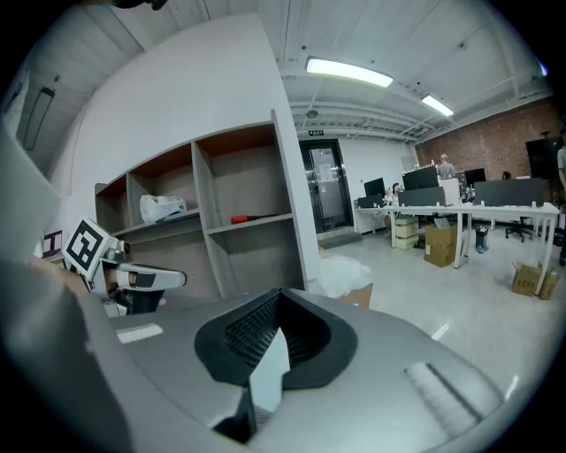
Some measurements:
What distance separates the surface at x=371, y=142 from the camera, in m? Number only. 3.086
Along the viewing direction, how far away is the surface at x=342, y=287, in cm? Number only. 60.4
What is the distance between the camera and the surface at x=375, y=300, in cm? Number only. 109.9
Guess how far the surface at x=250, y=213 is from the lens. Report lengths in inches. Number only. 18.6
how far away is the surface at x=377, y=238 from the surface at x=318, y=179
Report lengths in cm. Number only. 204.7
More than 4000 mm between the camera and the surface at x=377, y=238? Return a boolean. false
